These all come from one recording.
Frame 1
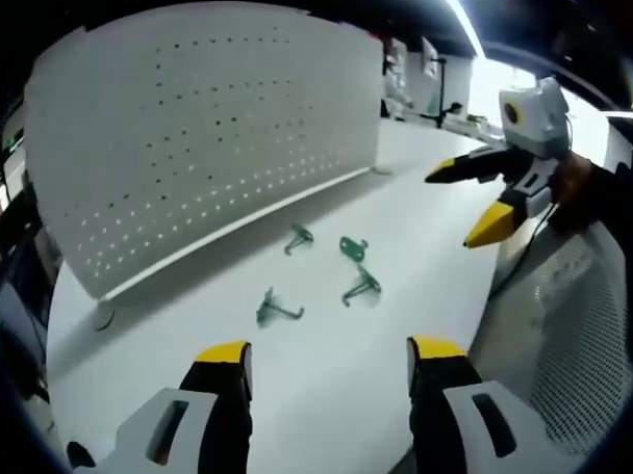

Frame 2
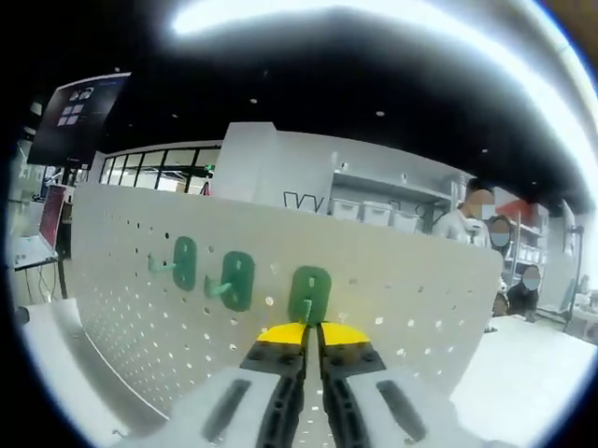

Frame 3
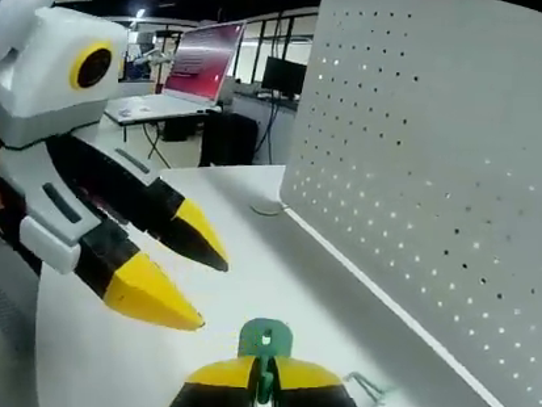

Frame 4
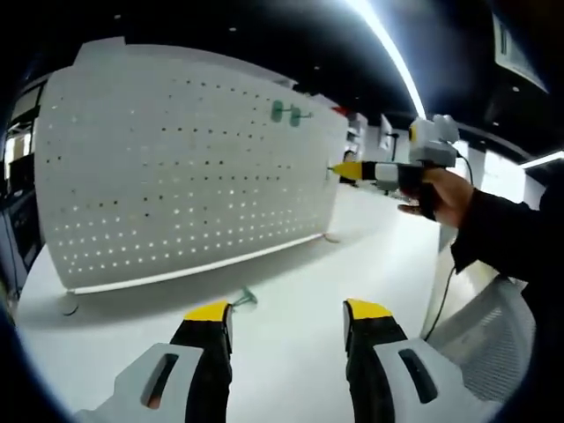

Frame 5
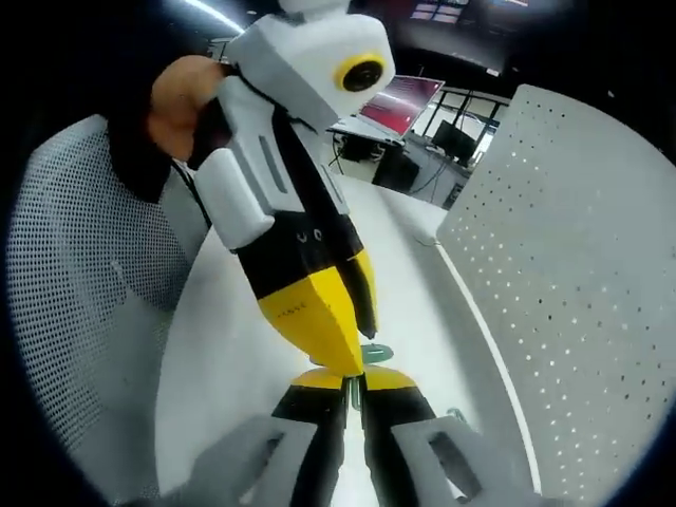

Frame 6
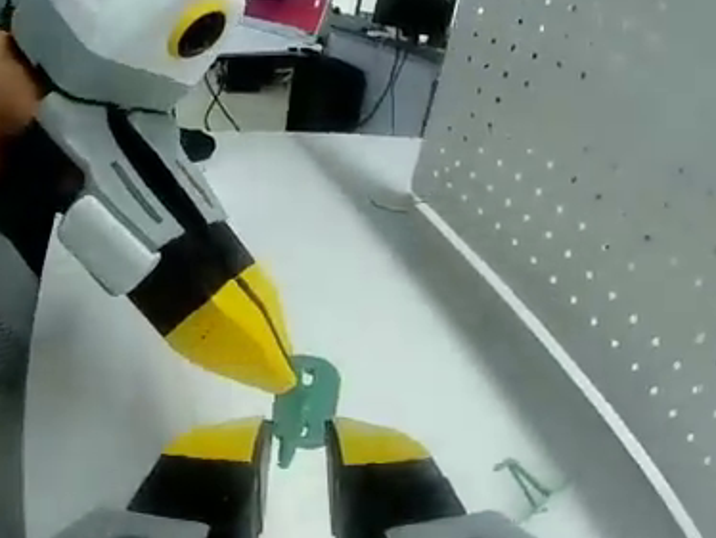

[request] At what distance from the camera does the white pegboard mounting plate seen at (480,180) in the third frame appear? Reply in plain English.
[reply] Estimated at 8.1 inches.
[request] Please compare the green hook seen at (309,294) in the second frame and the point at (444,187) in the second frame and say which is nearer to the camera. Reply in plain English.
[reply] I'd say the green hook seen at (309,294) in the second frame.
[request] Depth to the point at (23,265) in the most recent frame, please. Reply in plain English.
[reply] That's 8.8 inches.
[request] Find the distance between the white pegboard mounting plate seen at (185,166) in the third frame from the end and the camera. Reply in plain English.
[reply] It's 9.9 inches away.
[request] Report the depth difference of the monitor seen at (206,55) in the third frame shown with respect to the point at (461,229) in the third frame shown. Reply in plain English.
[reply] The monitor seen at (206,55) in the third frame shown sits 18.2 inches further back.
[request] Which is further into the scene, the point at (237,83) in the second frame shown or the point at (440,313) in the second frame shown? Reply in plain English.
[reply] The point at (237,83) in the second frame shown is the farther one.
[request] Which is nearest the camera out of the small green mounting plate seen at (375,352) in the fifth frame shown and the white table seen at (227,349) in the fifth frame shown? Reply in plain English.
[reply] That would be the small green mounting plate.
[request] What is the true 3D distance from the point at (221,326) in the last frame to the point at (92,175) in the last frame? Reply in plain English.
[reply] The distance is about 2.4 inches.
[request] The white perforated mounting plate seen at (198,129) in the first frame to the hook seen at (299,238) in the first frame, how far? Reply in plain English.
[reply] Estimated: 8.7 inches.
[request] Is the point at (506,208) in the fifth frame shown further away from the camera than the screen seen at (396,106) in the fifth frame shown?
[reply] No
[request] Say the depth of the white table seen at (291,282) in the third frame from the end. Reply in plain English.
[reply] Its depth is about 13.6 inches.
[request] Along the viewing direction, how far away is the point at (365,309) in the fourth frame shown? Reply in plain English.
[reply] It's about 3.5 inches away.
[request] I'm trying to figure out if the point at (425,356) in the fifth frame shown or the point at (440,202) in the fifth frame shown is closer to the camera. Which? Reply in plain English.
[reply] The nearer one is the point at (425,356) in the fifth frame shown.
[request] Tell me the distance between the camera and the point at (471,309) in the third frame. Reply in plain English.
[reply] Estimated at 8.4 inches.
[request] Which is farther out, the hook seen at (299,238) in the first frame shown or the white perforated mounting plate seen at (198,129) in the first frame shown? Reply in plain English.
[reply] The hook sits farther back.
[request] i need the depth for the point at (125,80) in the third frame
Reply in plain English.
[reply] It's 147.8 inches away.
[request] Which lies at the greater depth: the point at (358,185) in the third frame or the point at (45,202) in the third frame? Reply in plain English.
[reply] That would be the point at (358,185) in the third frame.
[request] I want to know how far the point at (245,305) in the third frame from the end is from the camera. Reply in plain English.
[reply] Roughly 10.7 inches.
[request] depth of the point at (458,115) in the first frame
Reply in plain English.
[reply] 116.0 inches, roughly.
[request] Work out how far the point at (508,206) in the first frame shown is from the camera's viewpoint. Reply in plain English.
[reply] 4.8 inches from the camera.
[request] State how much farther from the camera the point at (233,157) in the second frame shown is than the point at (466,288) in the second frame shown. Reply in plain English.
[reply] 99.6 inches farther.
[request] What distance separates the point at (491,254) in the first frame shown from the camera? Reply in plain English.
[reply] 11.2 inches, roughly.
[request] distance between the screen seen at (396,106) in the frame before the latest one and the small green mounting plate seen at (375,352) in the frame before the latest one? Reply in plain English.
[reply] Best guess: 29.6 inches.
